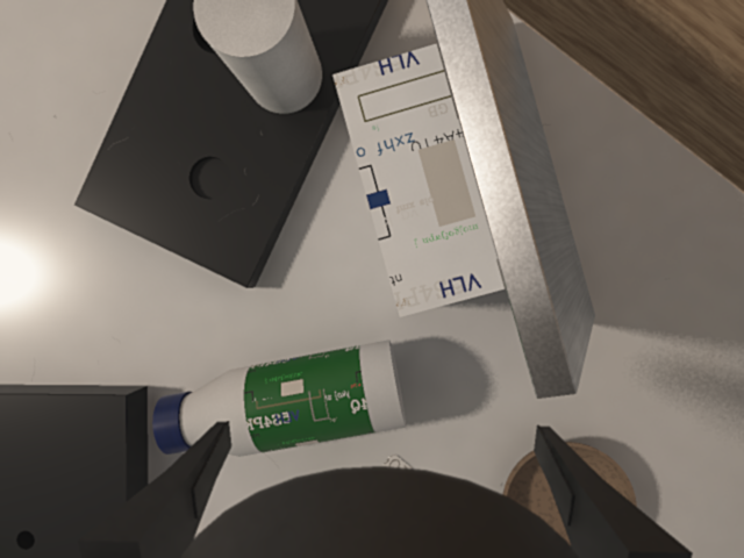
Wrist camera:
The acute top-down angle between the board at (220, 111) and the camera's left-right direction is 65°.
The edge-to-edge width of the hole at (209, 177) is 0.02 m.
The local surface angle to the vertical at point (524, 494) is 90°.
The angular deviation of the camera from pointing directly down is 3°.
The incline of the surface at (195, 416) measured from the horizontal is 26°.
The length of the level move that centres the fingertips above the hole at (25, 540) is 0.22 m.
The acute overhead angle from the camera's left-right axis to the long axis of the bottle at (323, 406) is 11°.
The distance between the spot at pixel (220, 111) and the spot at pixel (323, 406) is 0.16 m.
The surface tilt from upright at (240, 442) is 61°.
